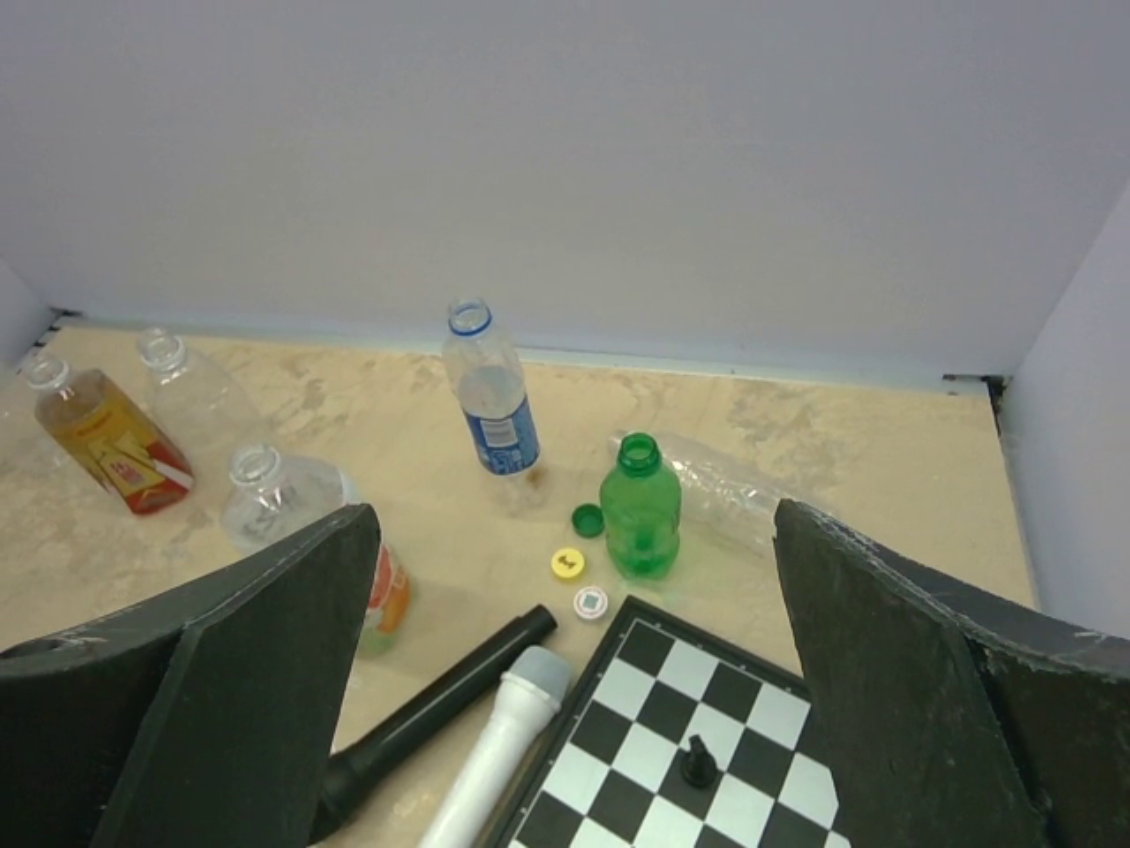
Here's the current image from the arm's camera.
Which way, right or left in the image, would the black microphone be shoved if the bottle seen at (641, 495) were pushed straight into it?
left
To close the gap between the black microphone and the bottle seen at (641, 495) by moving only the black microphone, which way should the arm slide it in the image, right or left?
right
Sweeping your gaze down the frame from its upper edge, which would you notice first, the black microphone or the bottle seen at (641, 495)?
the bottle
With y pointing up, when moving the mouse from the bottle seen at (641, 495) to the black microphone, is the vertical offset negative or positive?
negative
